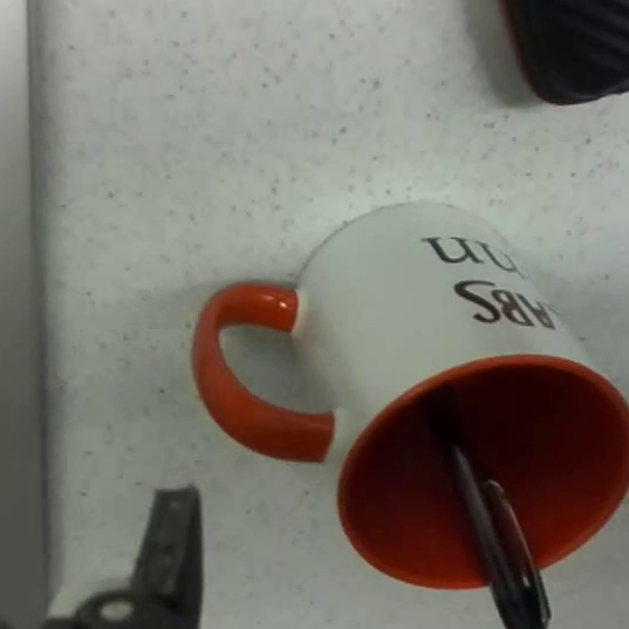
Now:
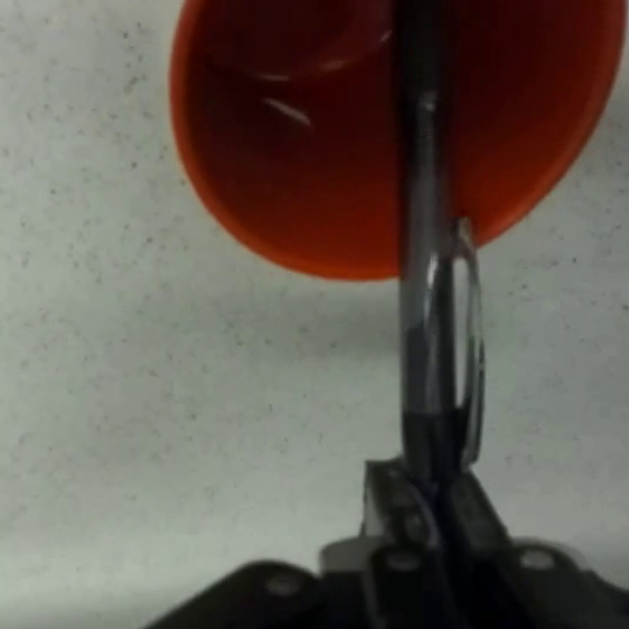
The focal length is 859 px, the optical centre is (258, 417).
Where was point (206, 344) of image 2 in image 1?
[345, 566]
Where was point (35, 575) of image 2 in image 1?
out of view
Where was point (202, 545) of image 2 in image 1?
out of view
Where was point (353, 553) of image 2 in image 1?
on the gripper
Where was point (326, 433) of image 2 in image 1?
out of view
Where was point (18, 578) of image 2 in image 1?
out of view
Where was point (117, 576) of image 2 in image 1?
out of view
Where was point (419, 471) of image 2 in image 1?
on the gripper
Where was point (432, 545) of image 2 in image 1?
on the gripper
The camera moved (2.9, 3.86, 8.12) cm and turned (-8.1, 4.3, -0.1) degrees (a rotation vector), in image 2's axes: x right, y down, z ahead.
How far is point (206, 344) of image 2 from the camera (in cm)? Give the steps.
In image 1: (345, 566)
Lens distortion: small
Without the rotation = (345, 566) rotated by (8.1, -4.3, 0.1) degrees = (279, 443)
Disparity in y = 443 - 344 = 99 px
Pixels from centre = 443 - 417 = 26 px
Depth = (focal length * move down - pixels from centre * move ahead) / disparity = (859 * 3.86 - 26 * 8.12) / 99 = (3315.74 - 211.12) / 99 = 3104.62 / 99 = 31.4 cm
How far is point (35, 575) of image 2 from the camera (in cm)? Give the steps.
In image 1: out of view, so can't triangulate
Depth ~ 39.9 cm
